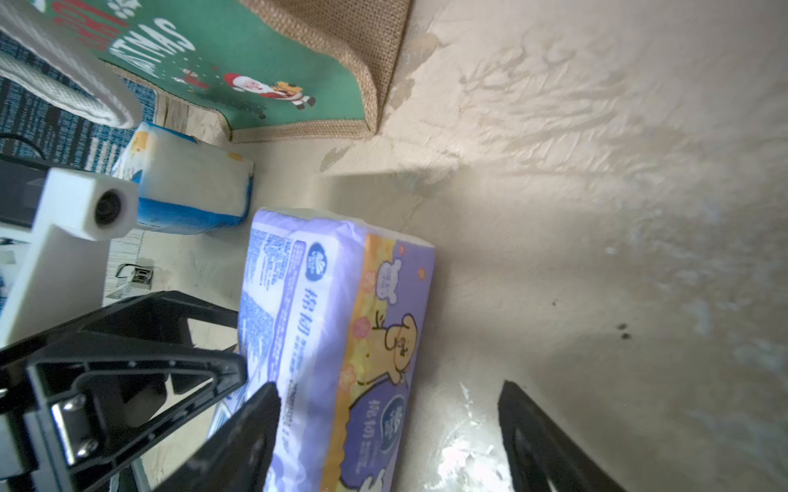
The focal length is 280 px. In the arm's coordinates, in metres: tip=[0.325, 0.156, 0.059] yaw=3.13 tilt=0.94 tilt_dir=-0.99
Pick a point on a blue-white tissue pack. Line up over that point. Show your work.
Blue-white tissue pack: pixel (188, 191)
Going straight down, the gripper lands at: (451, 381)
Offset right in the picture ≈ -0.212 m
Offset up in the picture ≈ 0.129 m
Picture right, in the arm's axes = (cos(yaw), sin(yaw)) = (cos(3.13), sin(3.13)) = (-1.000, 0.012)
Picture up, in the arm's axes = (-sin(yaw), cos(yaw)) = (-0.012, -1.000)
Move = offset right × picture right + offset up × picture up = -0.212 × (-1.000, 0.012) + 0.129 × (-0.012, -1.000) = (0.210, -0.132) m
Target = tip + move = (0.325, 0.156) + (0.210, -0.132) = (0.535, 0.024) m
Length of the move = √(0.210² + (-0.132)²) = 0.248 m
Lined up already (within 0.02 m)? 0.248 ≥ 0.02, so no
